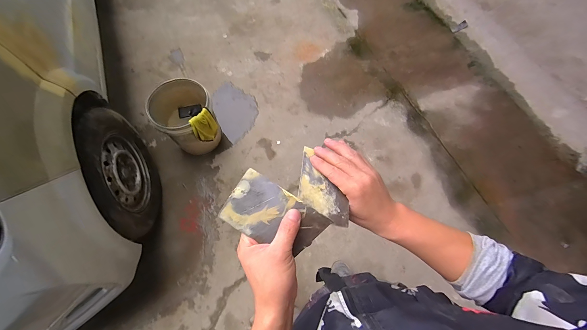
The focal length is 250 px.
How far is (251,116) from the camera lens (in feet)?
5.500

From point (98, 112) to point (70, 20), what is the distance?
0.392 m

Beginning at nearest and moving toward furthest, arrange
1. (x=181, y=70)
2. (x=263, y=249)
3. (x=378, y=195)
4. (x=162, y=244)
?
1. (x=263, y=249)
2. (x=378, y=195)
3. (x=162, y=244)
4. (x=181, y=70)

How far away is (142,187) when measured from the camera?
4.173 ft

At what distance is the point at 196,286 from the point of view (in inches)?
49.75

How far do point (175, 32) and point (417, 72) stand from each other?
1.772 m

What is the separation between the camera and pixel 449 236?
0.342 meters

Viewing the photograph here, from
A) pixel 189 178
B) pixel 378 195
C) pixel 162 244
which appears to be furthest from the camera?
pixel 189 178

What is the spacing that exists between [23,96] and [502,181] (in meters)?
2.184

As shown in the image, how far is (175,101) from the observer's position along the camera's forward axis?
1.383 metres

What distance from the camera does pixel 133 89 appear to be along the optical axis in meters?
1.650

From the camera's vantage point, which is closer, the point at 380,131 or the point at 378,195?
the point at 378,195

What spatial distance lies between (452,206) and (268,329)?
1.482 m

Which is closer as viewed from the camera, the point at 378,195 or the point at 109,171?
the point at 378,195

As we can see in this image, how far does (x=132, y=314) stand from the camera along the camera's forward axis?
121.8 centimetres

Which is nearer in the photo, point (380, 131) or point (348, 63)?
point (380, 131)

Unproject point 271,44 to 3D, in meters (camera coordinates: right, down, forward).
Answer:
(-0.168, -0.903, 1.874)

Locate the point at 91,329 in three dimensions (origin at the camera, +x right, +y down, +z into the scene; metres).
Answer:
(-0.957, 0.779, 1.186)

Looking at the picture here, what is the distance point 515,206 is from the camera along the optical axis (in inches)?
56.04

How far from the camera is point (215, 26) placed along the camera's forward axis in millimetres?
1865

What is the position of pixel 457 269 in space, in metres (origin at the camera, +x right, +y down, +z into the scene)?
(0.221, 0.141, 0.338)

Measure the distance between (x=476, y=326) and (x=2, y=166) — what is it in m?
0.961

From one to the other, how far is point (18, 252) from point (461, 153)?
1978 mm
